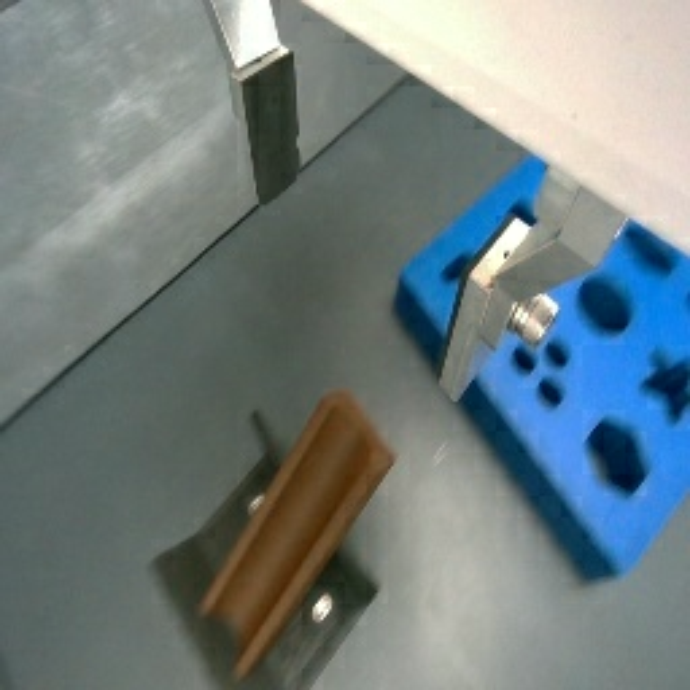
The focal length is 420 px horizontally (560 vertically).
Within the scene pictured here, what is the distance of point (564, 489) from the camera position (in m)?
0.29

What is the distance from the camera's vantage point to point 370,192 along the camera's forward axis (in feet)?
1.48

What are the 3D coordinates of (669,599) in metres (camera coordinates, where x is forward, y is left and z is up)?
(0.313, -0.249, -0.143)

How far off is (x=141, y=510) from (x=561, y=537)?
0.33m

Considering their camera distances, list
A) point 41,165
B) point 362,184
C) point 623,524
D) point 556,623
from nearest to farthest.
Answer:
point 623,524
point 556,623
point 41,165
point 362,184

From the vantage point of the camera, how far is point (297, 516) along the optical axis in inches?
10.51

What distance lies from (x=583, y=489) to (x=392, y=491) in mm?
138

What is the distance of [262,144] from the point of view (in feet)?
0.50

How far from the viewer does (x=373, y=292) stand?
40.8 centimetres

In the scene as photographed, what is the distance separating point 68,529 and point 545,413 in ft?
1.24

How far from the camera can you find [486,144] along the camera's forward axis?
475 mm

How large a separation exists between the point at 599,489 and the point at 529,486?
1.92 inches

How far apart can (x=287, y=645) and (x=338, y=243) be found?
10.77 inches

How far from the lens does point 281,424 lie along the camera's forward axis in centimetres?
36.3

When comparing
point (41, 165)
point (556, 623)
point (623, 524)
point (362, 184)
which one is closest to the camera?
point (623, 524)

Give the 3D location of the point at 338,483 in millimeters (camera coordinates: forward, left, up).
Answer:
(257, -1, -64)

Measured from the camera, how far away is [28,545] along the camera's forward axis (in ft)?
1.08

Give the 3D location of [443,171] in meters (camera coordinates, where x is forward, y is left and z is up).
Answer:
(0.461, -0.117, 0.143)

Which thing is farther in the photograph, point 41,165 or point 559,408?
point 41,165

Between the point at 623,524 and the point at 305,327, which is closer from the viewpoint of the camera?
the point at 623,524

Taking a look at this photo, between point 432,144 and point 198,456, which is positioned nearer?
point 198,456

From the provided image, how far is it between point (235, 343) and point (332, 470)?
17.1 centimetres

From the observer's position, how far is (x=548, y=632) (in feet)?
1.01
